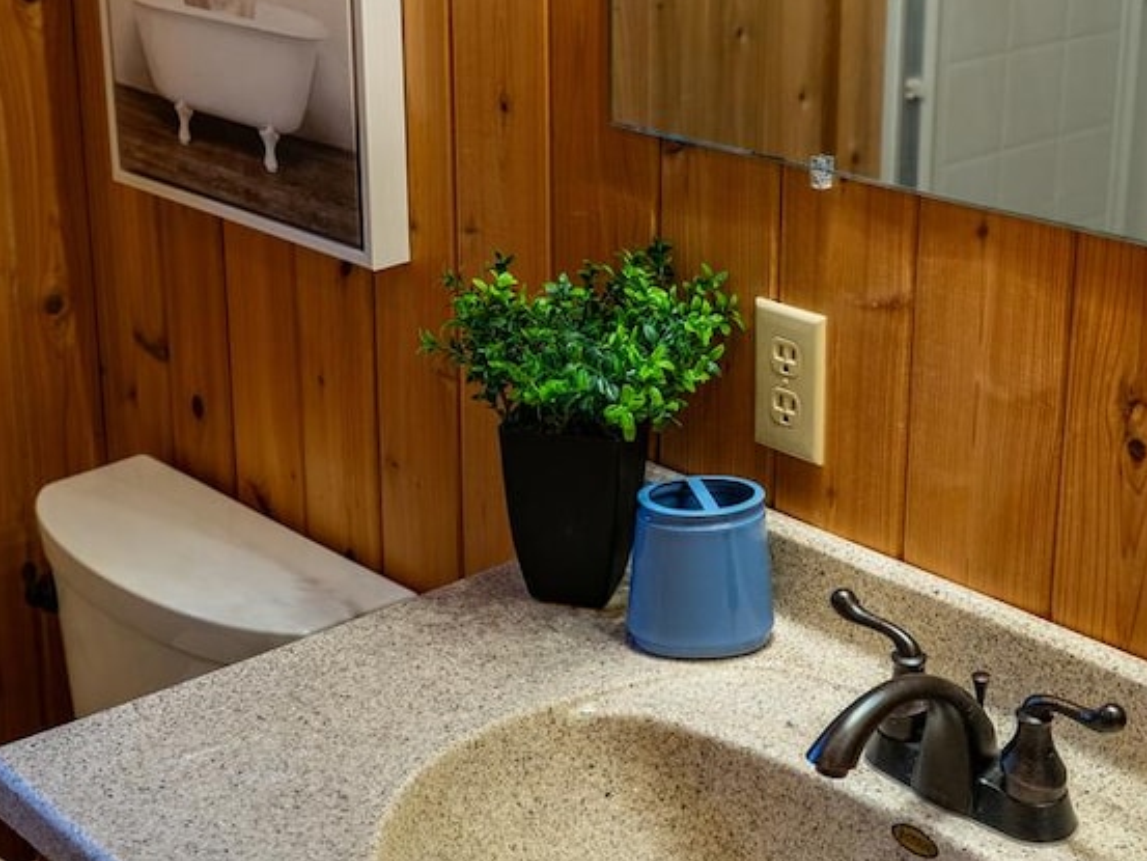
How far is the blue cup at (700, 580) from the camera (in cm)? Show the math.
Edge pixels: (698, 478), (698, 662)
Real size: about 12.6 cm
Size in the image = 662 - 478 = 184 px
Focal length: about 1930 px
Depth = focal length * real size / size in the image = 1930 * 12.6 / 184 = 132.2 cm
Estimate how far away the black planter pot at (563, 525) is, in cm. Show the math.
Edge pixels: (572, 425), (572, 608)
Real size: about 13.1 cm
Size in the image = 608 - 425 = 183 px
Depth = focal length * real size / size in the image = 1930 * 13.1 / 183 = 138.2 cm
